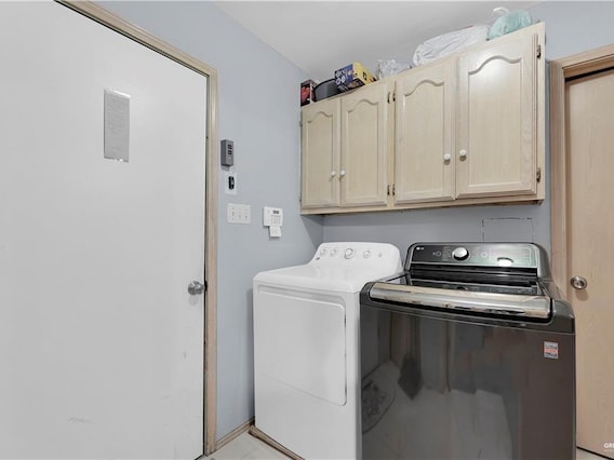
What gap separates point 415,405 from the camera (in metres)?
1.19

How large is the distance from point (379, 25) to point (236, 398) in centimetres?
240

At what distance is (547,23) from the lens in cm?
154

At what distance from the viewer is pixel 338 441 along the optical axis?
1382mm

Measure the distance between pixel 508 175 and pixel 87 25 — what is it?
1922 millimetres

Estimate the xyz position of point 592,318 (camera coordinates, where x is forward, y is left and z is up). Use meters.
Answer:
(1.50, -1.52, -0.47)

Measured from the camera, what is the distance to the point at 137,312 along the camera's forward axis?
1.35 m

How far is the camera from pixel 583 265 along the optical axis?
60.1 inches

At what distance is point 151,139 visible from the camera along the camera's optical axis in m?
1.38

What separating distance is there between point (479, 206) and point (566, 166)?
1.55 feet

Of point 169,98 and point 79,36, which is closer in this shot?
point 79,36

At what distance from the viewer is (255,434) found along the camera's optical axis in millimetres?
1746

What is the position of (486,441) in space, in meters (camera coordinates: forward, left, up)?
(1.04, -0.65, -0.76)

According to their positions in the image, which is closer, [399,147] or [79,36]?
[79,36]

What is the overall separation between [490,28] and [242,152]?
1.54 m

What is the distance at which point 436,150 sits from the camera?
5.28ft

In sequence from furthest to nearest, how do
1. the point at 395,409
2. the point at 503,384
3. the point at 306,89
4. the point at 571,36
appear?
the point at 306,89, the point at 571,36, the point at 395,409, the point at 503,384

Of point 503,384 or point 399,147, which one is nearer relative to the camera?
point 503,384

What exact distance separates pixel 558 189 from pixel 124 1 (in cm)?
225

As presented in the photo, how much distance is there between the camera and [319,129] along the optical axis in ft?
6.90

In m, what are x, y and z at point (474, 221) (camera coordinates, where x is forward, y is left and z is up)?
(1.76, -1.03, 0.05)

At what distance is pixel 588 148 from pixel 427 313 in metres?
1.33

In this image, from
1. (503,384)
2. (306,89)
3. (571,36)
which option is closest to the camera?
(503,384)
